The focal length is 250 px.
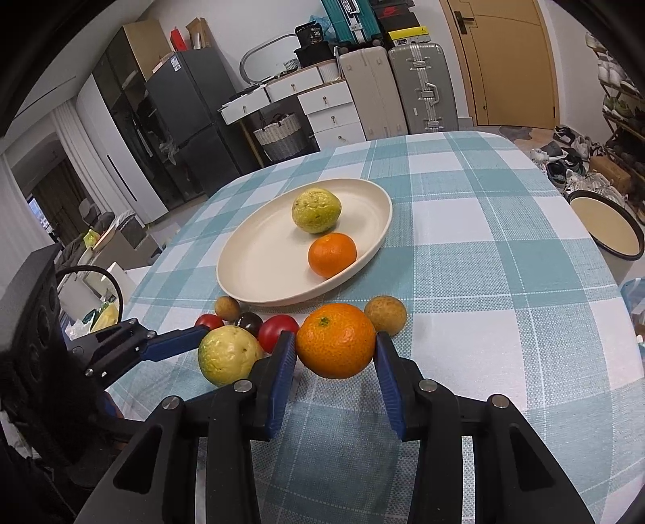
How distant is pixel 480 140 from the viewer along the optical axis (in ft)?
1.14

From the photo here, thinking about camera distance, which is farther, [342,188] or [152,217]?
[152,217]

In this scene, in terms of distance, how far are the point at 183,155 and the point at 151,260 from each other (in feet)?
5.18

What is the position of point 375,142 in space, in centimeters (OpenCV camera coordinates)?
(8.9, -29.0, 46.4)

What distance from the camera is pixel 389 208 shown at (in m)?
0.22

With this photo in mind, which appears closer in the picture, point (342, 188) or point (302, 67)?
point (342, 188)

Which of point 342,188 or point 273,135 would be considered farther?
point 273,135

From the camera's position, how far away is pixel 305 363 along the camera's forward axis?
11.4cm

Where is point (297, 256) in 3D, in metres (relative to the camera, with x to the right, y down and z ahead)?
(-0.039, -0.024, 0.257)

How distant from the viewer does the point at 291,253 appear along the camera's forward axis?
0.862 ft

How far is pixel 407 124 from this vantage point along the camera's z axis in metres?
1.59

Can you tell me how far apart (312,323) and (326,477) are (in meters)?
0.10

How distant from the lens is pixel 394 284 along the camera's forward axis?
19.6 centimetres

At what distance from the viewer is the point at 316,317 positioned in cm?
11.6

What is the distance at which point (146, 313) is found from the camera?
30.0cm

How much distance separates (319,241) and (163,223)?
394.7 centimetres

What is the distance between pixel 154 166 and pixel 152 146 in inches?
13.52
